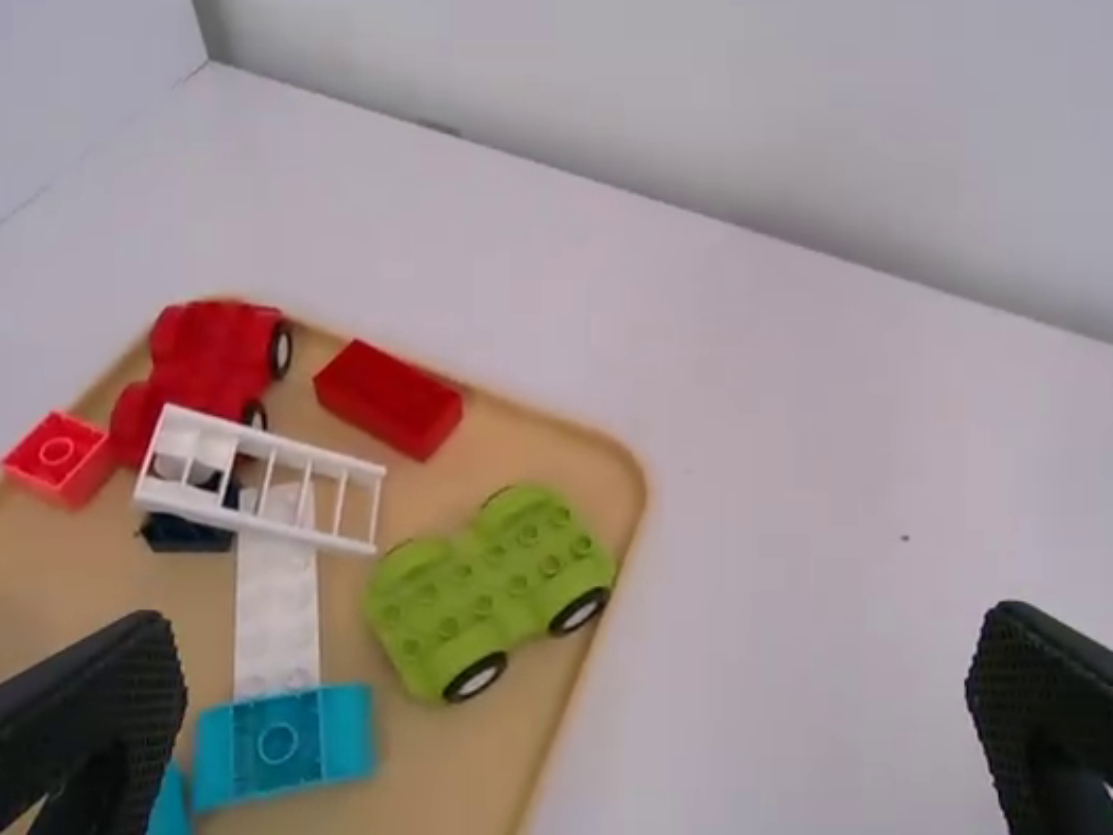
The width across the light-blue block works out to 0.03 m.
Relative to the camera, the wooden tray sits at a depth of 0.32 m.
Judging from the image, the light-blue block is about 0.06 m long.
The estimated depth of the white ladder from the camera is 0.37 m.
